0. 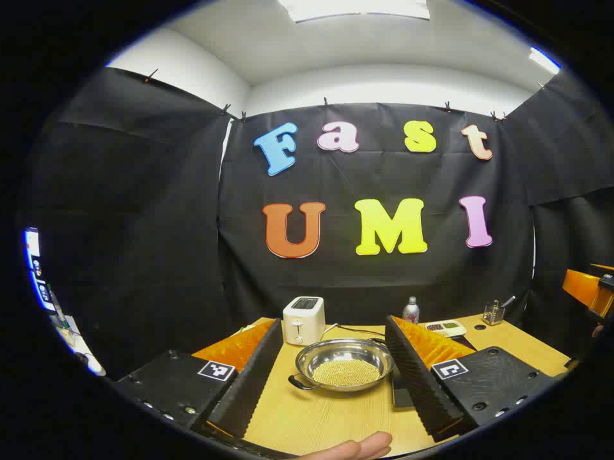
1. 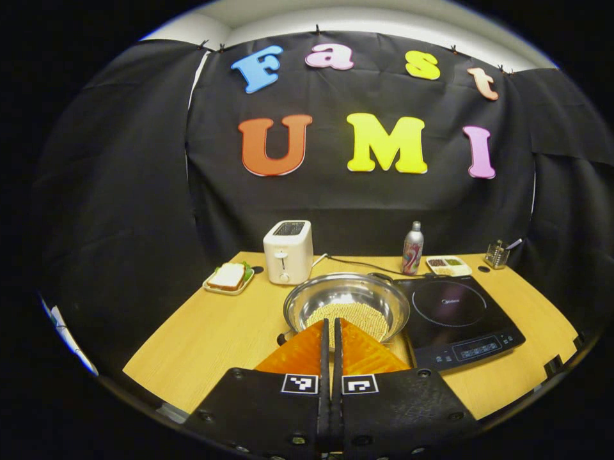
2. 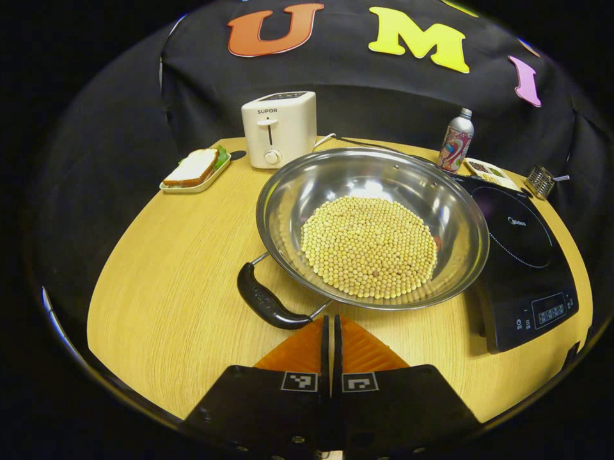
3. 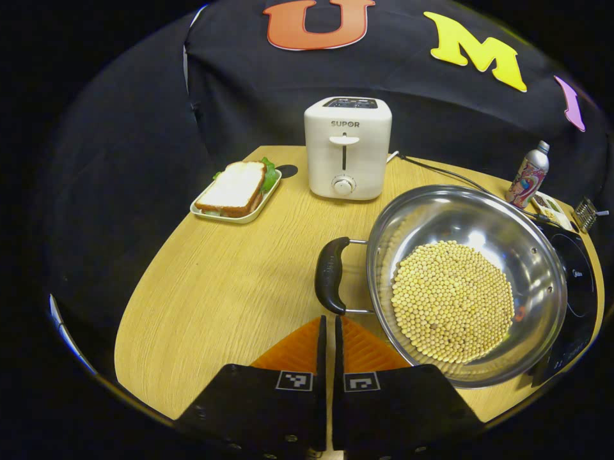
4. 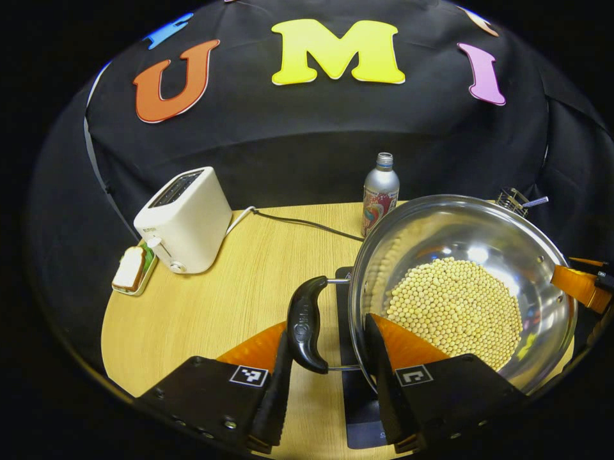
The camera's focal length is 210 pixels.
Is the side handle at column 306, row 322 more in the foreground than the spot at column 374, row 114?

Yes

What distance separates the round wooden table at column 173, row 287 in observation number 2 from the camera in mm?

209

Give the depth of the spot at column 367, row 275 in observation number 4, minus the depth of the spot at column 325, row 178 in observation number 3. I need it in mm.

-125

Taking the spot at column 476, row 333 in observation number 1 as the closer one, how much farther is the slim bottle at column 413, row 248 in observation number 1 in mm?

296

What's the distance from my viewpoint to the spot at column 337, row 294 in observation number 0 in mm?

891

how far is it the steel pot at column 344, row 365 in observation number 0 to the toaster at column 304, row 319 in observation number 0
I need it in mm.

208

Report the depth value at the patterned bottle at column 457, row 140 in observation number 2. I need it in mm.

299

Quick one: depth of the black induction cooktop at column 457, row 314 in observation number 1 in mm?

307

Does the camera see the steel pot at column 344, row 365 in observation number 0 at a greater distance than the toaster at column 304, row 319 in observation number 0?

No

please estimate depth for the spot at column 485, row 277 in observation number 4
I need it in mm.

166

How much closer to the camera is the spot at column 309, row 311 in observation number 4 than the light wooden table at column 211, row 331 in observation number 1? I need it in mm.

250

